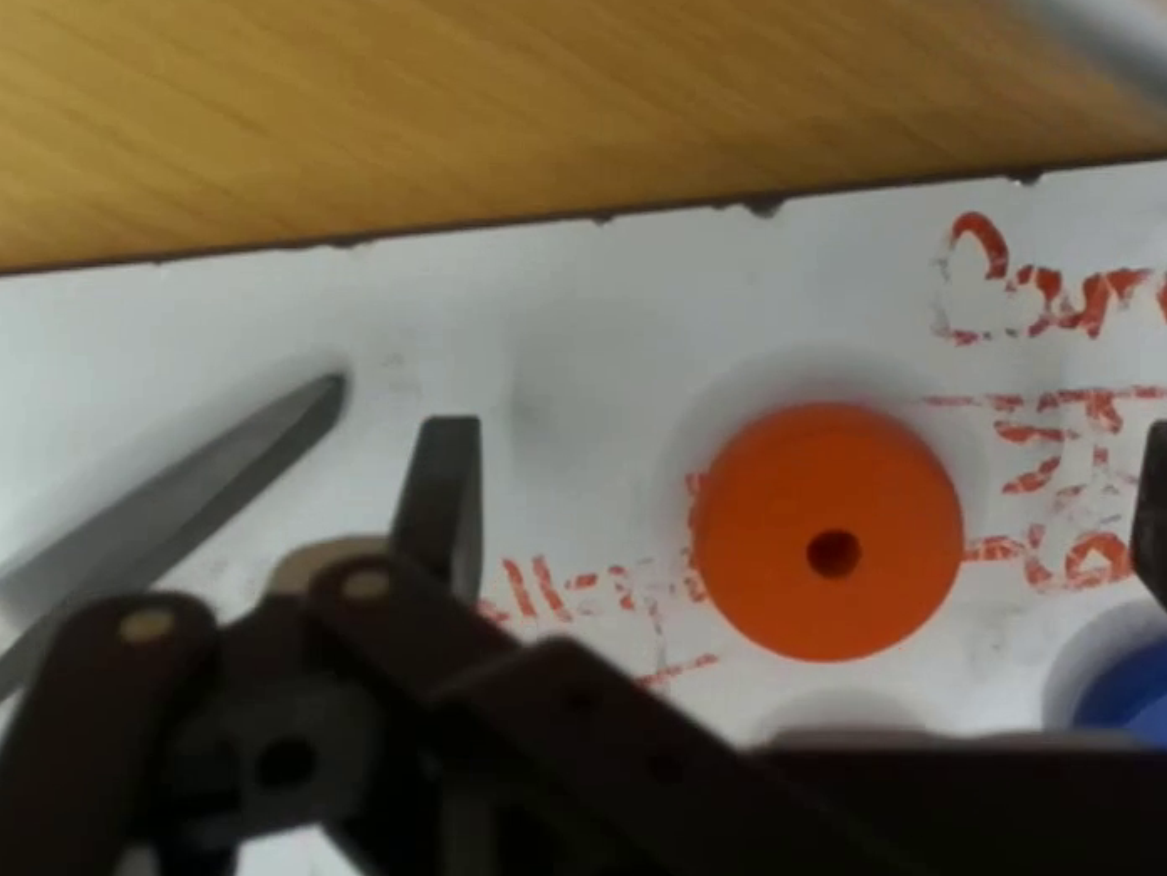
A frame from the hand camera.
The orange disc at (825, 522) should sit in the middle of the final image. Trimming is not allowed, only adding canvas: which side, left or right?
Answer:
Right
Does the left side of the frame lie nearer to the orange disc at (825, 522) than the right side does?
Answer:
No
